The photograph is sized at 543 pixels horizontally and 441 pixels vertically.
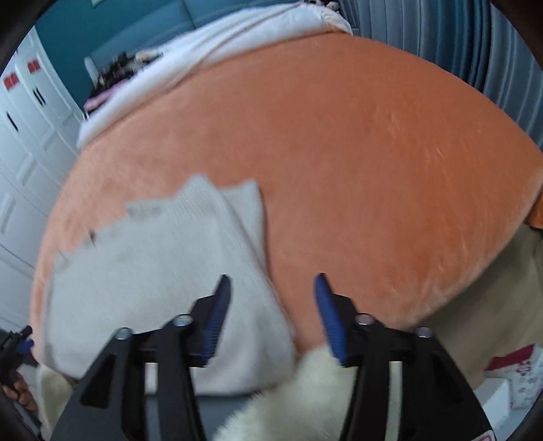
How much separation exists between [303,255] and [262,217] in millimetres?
67

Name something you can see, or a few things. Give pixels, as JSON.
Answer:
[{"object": "wooden floor", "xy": [492, 288]}]

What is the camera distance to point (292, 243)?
0.748 feet

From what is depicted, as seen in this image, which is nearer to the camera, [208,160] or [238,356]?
[238,356]

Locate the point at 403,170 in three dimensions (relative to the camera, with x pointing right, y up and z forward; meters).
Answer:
(0.185, 0.082, 0.252)

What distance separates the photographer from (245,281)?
0.207 metres

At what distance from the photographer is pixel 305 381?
0.515 feet

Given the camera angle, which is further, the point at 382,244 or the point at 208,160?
the point at 208,160

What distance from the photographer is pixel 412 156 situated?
26.2 centimetres

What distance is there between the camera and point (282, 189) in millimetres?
270

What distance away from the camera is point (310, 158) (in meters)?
0.289

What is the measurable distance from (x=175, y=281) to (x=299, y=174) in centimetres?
20.6

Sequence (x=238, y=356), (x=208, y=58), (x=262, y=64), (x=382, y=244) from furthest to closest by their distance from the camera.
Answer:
(x=208, y=58) → (x=262, y=64) → (x=382, y=244) → (x=238, y=356)

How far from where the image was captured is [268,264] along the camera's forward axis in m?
0.221

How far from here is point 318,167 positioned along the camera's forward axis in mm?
278

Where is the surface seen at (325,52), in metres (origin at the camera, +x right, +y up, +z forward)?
(0.206, 0.694, 0.598)

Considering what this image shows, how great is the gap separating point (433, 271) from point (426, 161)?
180mm

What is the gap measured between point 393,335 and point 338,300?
0.103 feet
